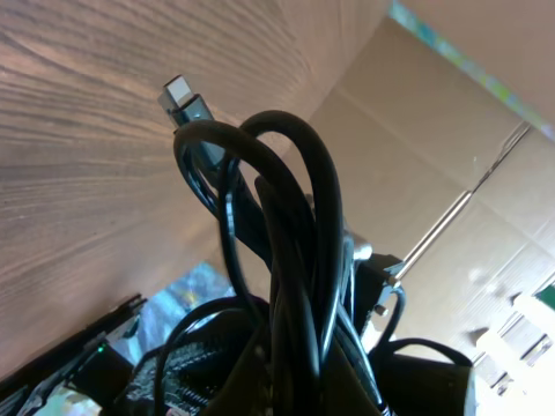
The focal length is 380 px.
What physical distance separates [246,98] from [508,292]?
874 millimetres

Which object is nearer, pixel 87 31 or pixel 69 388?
pixel 87 31

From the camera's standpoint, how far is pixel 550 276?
917 millimetres

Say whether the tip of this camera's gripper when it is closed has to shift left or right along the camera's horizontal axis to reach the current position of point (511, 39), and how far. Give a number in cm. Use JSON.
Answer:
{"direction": "right", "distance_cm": 43.3}

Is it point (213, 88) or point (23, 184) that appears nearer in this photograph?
point (23, 184)

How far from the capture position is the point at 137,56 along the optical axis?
0.25 m

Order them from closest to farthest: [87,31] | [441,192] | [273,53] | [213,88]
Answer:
[87,31] → [213,88] → [273,53] → [441,192]

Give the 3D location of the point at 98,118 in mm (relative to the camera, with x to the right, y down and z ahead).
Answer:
(-119, -60, 258)

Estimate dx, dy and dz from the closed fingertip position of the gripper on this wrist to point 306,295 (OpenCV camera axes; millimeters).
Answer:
(1, -15, -16)

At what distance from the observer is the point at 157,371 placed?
166 millimetres

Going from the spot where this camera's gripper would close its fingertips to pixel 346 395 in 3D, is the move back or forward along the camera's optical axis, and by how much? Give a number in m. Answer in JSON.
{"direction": "back", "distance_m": 0.036}

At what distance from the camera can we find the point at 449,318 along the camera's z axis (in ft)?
3.21

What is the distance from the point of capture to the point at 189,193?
534 mm

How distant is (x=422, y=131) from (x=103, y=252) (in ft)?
2.54

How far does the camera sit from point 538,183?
34.84 inches

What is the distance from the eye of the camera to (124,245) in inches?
18.03

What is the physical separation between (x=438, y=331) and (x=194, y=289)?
69.9cm

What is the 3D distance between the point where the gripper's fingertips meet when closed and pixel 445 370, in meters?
0.18

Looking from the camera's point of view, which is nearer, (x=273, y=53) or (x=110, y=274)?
(x=273, y=53)

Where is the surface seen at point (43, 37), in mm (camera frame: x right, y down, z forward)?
(-110, -81, 183)

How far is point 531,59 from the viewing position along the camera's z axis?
68.1 cm

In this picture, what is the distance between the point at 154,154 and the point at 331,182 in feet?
1.01

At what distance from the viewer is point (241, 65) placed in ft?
1.28

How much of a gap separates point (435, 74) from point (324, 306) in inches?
37.43

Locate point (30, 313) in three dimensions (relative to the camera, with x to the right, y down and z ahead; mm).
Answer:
(-234, 101, 369)

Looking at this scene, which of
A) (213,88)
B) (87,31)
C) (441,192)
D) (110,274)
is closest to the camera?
(87,31)

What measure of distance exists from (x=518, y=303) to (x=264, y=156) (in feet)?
3.61
